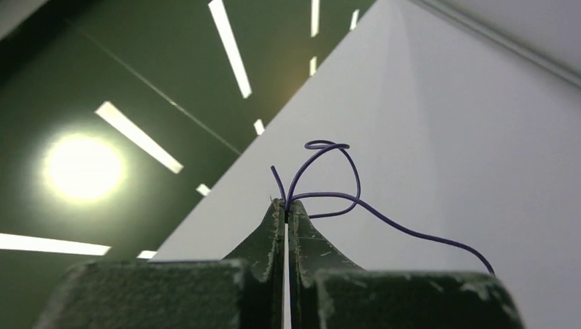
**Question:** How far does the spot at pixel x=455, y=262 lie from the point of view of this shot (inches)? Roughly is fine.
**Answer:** It's about 27 inches away.

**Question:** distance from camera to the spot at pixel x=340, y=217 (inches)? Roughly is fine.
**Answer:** About 29 inches from the camera.

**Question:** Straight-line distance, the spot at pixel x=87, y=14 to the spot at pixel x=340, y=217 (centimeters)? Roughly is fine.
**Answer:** That's roughly 132 centimeters.

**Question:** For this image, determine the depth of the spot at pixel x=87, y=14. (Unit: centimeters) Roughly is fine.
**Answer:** About 127 centimeters.

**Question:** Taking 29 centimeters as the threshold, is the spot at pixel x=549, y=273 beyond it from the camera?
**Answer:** yes

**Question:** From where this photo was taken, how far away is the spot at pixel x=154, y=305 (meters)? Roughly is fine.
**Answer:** The depth is 0.03 meters.

